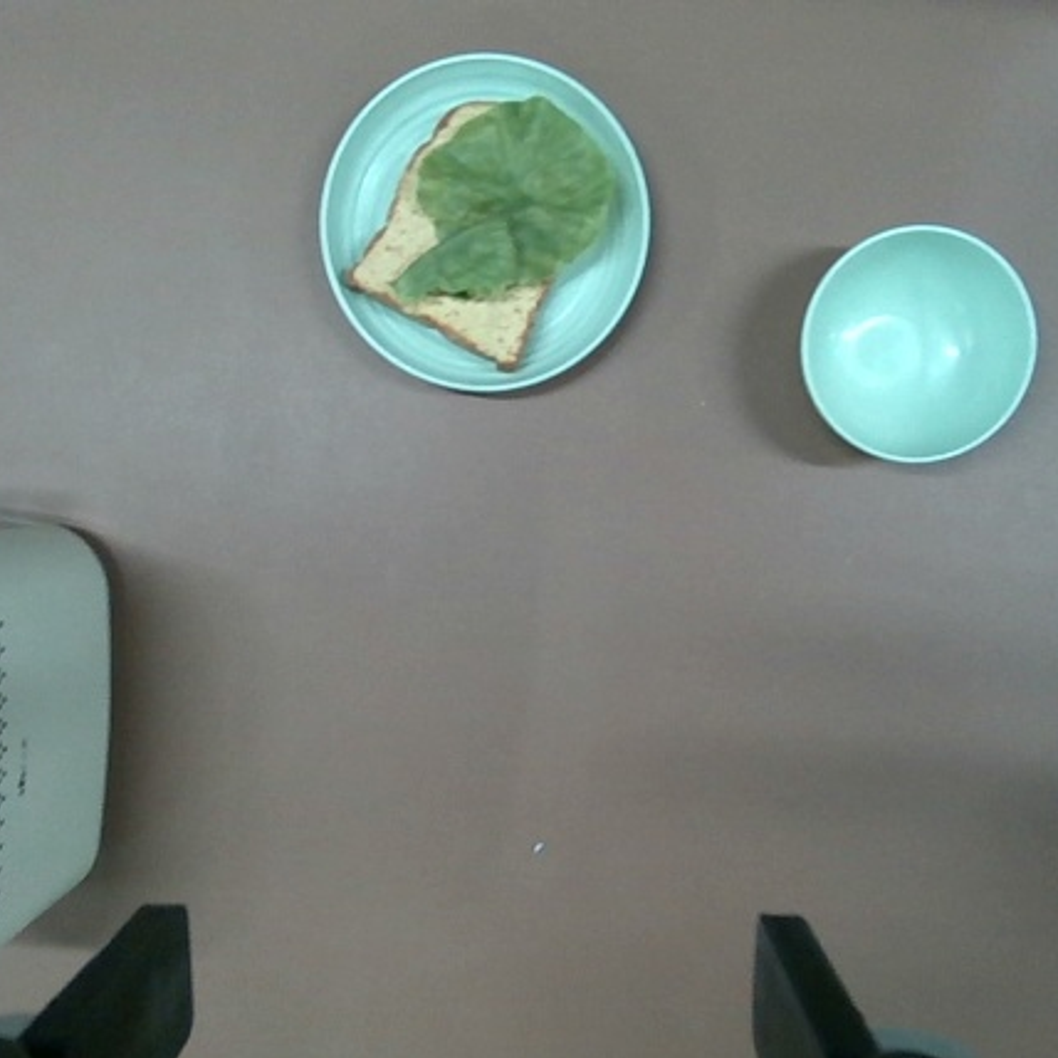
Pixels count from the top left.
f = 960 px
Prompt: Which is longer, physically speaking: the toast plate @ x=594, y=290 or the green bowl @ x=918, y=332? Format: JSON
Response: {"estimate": "toast plate"}

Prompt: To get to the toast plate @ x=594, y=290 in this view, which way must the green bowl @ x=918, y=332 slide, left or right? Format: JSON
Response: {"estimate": "left"}

